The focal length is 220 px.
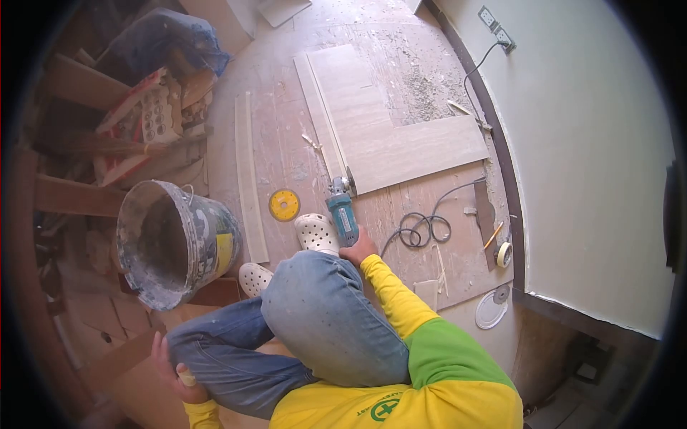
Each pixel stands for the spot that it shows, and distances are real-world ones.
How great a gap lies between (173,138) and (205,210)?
0.342 m

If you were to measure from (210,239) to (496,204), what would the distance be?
94.2 centimetres

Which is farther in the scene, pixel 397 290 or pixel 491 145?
pixel 491 145

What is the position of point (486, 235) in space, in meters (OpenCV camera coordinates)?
(0.527, 0.071, 0.706)

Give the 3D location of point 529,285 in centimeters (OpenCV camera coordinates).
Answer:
(73.0, 27.5, 62.0)

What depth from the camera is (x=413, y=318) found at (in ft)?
1.296

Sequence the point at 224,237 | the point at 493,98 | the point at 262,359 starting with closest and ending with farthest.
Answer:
the point at 262,359, the point at 224,237, the point at 493,98

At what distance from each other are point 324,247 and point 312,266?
39.7 cm

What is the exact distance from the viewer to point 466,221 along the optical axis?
70.3cm

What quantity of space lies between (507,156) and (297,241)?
829mm

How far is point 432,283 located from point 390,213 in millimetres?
275

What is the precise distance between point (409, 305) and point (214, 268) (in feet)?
1.576

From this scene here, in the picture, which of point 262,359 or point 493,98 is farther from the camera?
point 493,98

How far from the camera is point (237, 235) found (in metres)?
0.633

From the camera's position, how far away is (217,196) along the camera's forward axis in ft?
2.245

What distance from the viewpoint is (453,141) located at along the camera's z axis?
0.697 meters

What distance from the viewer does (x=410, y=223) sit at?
2.281ft

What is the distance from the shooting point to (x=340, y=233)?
23.91 inches

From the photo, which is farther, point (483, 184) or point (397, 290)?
point (483, 184)

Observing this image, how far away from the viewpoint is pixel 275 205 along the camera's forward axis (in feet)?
2.240

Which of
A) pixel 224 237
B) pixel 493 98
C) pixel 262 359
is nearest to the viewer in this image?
pixel 262 359

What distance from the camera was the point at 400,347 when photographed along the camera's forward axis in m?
0.299

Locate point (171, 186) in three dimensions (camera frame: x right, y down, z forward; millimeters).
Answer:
(-385, -66, 378)
